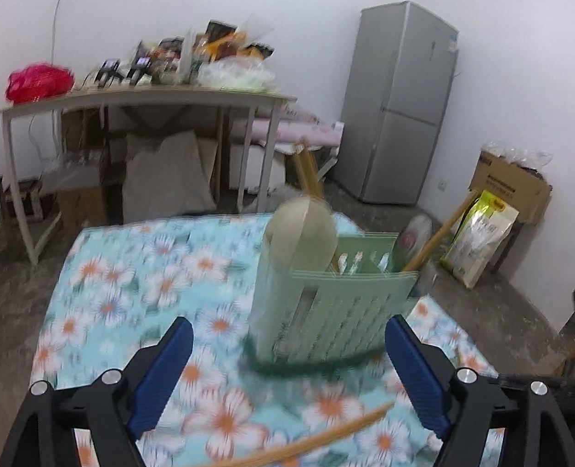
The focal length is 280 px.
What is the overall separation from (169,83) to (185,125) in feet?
2.570

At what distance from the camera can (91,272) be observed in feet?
1.110

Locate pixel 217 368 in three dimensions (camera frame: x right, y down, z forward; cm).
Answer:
(-7.0, 13.4, 25.3)

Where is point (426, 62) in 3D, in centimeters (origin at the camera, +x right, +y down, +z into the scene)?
(101.5, -128.2, 162.1)

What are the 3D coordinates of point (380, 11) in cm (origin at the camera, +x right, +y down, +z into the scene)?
(71.0, -174.9, 161.2)

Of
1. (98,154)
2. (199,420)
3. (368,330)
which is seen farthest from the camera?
(98,154)

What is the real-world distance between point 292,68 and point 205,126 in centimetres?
85.7

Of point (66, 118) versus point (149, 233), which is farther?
point (66, 118)

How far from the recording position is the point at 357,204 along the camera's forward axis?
6.947 feet

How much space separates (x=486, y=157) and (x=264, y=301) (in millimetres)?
1794

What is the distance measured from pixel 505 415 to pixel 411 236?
235mm

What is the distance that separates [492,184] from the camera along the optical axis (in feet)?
4.496

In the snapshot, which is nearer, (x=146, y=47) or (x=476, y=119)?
(x=146, y=47)

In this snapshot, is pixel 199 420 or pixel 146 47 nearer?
pixel 199 420

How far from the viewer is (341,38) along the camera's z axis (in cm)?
194.2

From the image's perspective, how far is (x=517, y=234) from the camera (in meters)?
1.407

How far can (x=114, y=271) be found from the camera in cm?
34.6

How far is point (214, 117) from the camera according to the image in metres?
1.781

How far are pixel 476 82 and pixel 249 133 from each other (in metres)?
1.809

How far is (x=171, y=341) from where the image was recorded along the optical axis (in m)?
0.093

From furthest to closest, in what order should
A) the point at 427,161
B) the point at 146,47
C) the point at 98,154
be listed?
1. the point at 427,161
2. the point at 146,47
3. the point at 98,154

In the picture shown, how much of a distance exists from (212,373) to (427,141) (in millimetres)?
2317

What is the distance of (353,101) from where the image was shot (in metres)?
2.107
